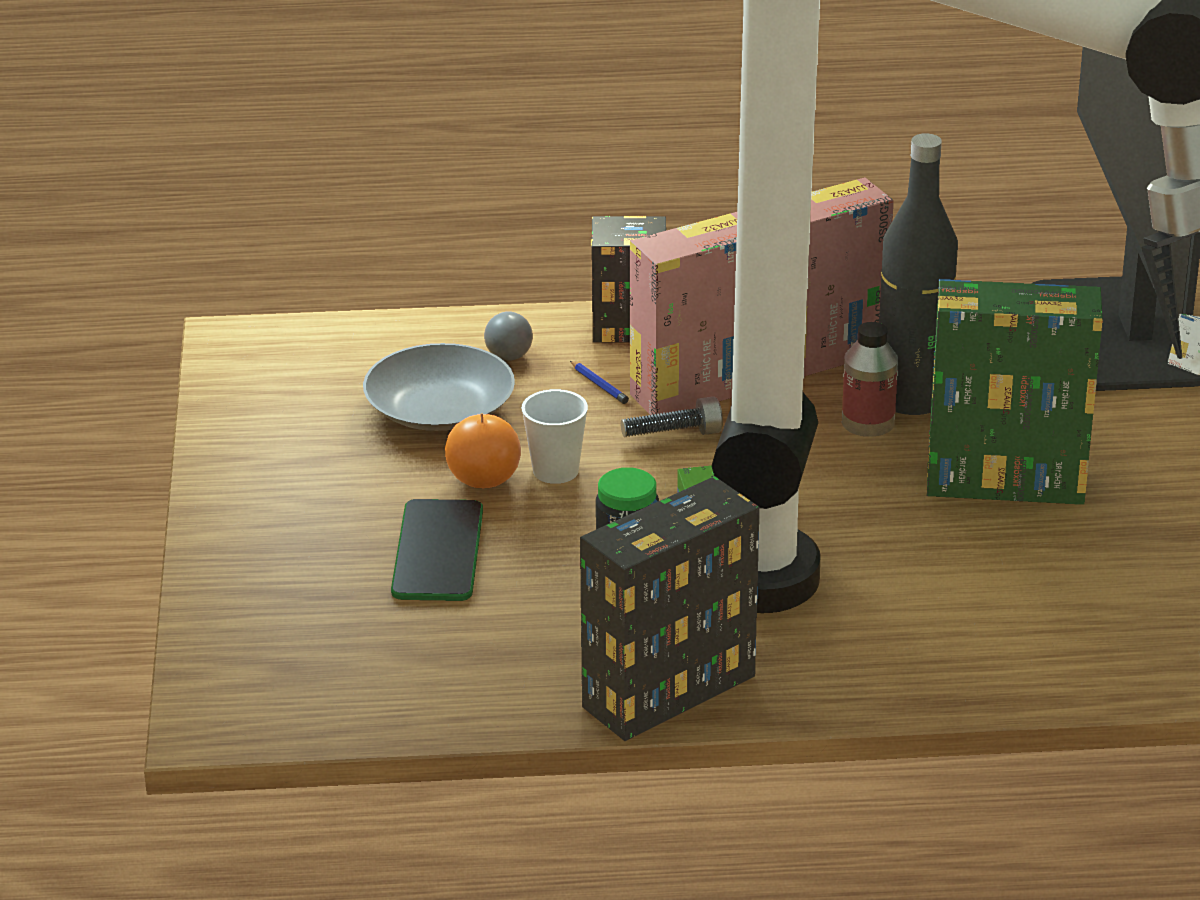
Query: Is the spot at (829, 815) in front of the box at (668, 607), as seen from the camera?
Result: no
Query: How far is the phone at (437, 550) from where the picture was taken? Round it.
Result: 3.0 meters
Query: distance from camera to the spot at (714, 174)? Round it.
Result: 5.0 meters
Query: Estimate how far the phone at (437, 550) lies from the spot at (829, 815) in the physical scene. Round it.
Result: 0.9 meters
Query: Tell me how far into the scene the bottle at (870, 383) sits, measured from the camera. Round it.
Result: 3.1 meters
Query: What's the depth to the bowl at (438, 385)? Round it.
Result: 3.2 meters
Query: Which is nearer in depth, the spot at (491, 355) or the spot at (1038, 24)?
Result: the spot at (1038, 24)
